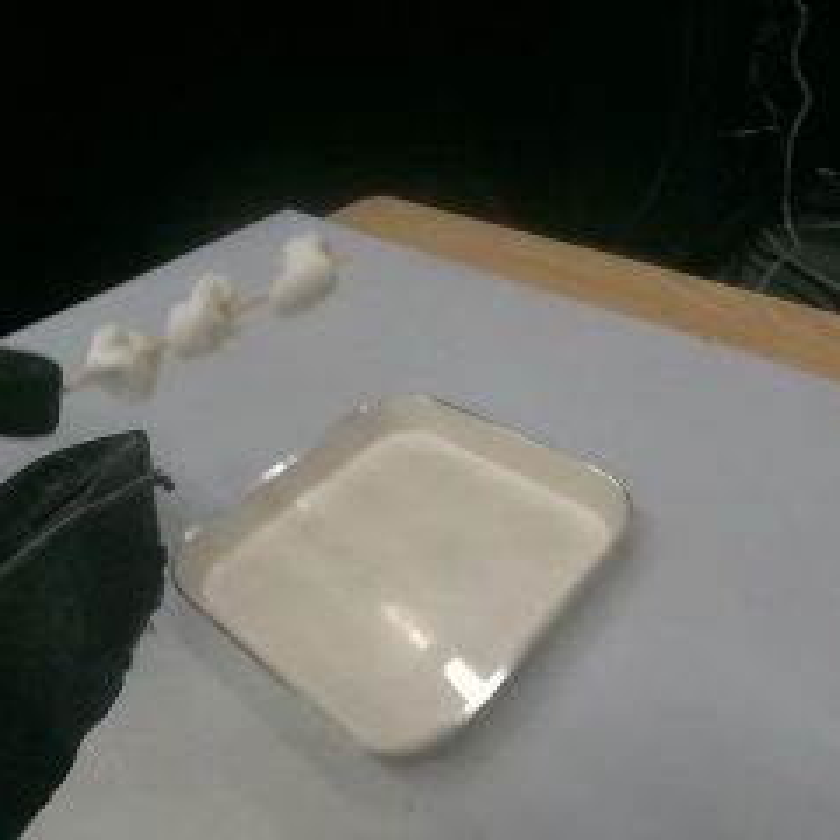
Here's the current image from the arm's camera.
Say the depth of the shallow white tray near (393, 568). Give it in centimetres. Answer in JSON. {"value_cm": 31.4}
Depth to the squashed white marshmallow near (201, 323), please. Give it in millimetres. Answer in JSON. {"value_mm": 227}
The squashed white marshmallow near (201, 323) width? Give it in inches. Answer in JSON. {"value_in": 0.7}
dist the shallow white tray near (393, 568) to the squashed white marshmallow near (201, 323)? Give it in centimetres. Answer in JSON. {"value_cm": 13.6}
